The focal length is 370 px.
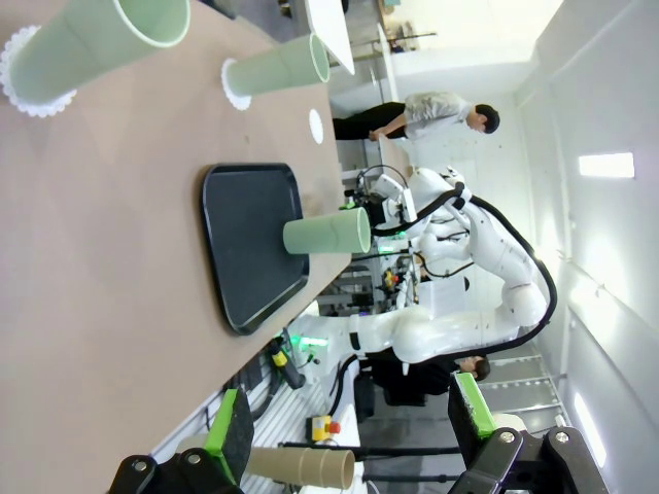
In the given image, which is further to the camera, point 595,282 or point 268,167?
point 595,282

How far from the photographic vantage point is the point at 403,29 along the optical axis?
4.46 metres

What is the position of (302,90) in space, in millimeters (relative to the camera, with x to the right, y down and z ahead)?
(-69, -428, 922)

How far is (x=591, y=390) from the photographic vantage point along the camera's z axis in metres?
2.91

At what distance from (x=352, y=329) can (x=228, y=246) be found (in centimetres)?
60.6

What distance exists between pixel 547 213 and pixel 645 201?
213.3cm

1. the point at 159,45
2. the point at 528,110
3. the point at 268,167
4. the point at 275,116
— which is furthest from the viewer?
the point at 528,110

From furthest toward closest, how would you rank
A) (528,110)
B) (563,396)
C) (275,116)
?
1. (528,110)
2. (563,396)
3. (275,116)

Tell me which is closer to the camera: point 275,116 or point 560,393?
point 275,116

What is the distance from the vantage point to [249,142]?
2.114ft

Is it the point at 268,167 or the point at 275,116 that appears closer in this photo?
the point at 268,167

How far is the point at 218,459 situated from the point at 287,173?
716 millimetres

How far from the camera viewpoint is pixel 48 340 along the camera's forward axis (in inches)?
10.23

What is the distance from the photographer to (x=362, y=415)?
8.225ft

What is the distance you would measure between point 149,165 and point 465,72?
4.05m

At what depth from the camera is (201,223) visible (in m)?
0.50

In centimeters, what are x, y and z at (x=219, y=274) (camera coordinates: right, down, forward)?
(-15.4, 3.0, 51.7)

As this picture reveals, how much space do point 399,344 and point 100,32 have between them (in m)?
0.98

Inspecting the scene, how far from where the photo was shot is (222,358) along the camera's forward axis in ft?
1.69

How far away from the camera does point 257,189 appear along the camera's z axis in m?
0.66

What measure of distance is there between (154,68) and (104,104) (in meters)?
0.11

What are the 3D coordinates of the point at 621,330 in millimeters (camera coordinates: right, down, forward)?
(2497, 665, 2444)

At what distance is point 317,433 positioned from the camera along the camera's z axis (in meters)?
1.09
